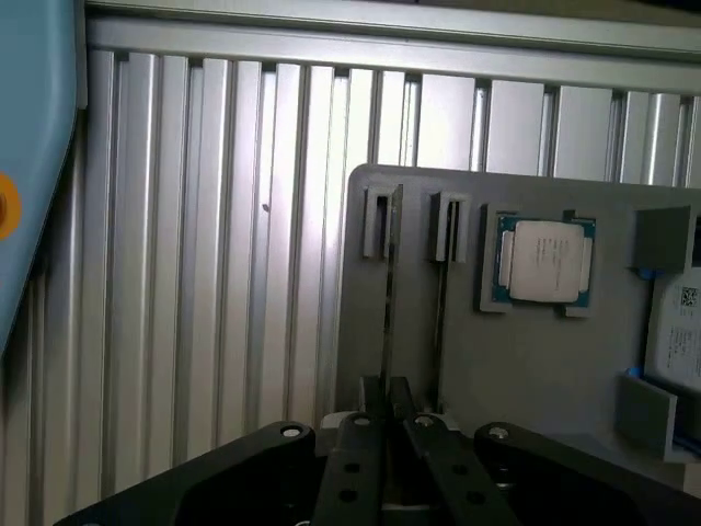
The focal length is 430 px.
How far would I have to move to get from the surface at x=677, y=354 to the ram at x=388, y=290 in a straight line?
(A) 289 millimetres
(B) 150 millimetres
B
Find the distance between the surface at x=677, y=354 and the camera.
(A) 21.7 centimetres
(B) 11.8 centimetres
A
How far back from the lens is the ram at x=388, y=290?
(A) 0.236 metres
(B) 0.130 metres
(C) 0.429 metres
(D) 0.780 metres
A
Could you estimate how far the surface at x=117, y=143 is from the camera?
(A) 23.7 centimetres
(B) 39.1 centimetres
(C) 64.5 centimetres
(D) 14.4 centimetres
A
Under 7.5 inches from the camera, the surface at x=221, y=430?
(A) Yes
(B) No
B
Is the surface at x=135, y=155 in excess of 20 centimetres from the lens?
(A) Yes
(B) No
A
